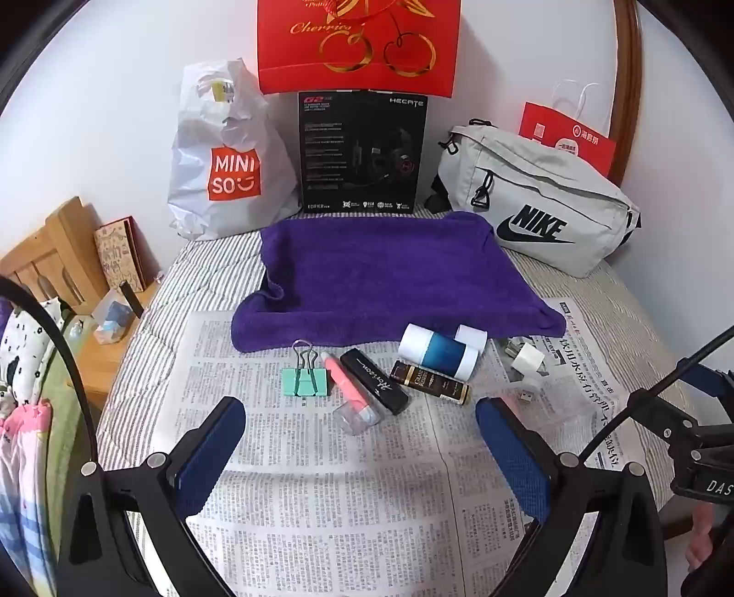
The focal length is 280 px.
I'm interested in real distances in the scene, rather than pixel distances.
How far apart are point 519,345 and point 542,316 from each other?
4.5 centimetres

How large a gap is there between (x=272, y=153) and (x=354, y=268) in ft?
0.723

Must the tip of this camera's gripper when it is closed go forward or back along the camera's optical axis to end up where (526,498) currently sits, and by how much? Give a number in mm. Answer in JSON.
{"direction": "back", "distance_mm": 69}

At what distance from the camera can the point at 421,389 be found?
25.8 cm

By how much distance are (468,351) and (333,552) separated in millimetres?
212

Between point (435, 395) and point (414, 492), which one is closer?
point (414, 492)

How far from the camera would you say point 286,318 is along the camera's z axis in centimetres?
27.5

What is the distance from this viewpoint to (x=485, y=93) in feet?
1.318

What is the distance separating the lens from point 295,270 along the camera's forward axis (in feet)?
1.230

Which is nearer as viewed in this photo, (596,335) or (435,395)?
(435,395)

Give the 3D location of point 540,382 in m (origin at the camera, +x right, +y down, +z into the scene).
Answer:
(0.200, 0.071, 0.268)

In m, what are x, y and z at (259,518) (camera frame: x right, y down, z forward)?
(-0.081, 0.156, 0.170)

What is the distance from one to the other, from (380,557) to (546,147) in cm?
61.0

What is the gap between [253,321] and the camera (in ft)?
0.895

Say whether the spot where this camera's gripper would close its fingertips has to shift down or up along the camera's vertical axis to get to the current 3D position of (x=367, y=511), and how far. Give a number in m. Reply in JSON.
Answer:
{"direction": "down", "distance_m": 0.112}

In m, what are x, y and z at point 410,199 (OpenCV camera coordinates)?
(0.090, -0.225, 0.493)

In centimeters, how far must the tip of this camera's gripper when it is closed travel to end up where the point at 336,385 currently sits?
14.3

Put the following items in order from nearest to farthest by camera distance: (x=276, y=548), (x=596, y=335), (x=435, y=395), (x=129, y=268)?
1. (x=276, y=548)
2. (x=435, y=395)
3. (x=596, y=335)
4. (x=129, y=268)

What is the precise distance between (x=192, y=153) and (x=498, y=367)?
0.526 metres

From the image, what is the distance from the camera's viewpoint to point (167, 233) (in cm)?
58.3

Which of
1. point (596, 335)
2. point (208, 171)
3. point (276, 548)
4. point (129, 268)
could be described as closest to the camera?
point (276, 548)

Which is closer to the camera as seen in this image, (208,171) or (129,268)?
(208,171)

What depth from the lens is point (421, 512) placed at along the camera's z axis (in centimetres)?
18.0

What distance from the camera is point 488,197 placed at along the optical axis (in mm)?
402

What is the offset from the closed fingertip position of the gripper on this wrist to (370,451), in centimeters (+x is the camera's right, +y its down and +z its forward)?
(0.7, 7.6, 8.9)

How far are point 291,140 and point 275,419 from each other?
45.0 centimetres

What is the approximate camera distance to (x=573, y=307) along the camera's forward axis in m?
0.340
